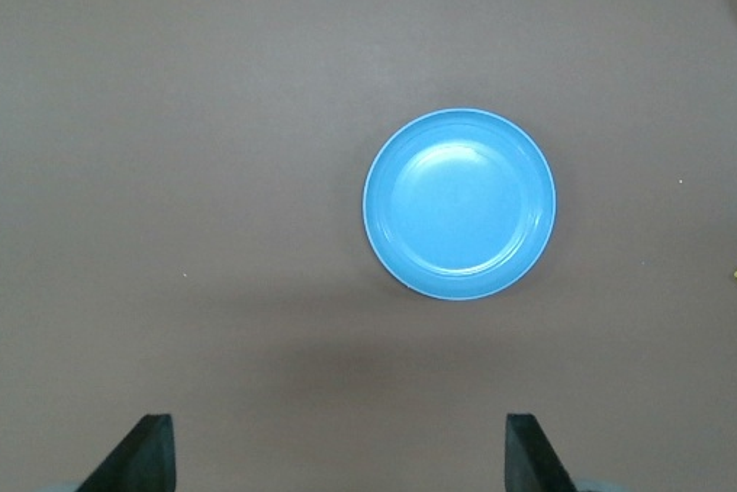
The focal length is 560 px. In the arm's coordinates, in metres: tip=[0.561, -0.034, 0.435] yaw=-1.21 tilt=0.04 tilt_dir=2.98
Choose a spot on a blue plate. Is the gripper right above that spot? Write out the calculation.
Blue plate: pixel (457, 193)
Spot straight below the gripper: (375, 225)
Error right in the picture: about 0.086 m
Error up in the picture: about 0.030 m
Picture right, in the arm's axes = (cos(yaw), sin(yaw)) = (cos(-1.21), sin(-1.21)) = (0.353, -0.936)
Picture up, in the arm's axes = (-sin(yaw), cos(yaw)) = (0.936, 0.353)
Move = error right * picture right + error up * picture up = 0.086 * (0.353, -0.936) + 0.030 * (0.936, 0.353) = (0.058, -0.070) m
New position = tip + move = (0.561, -0.034) + (0.058, -0.070) = (0.619, -0.104) m
Length of the move = sqrt(0.058^2 + (-0.070)^2) = 0.091 m
Lined up (within 0.02 m)? 0.091 >= 0.02, so no
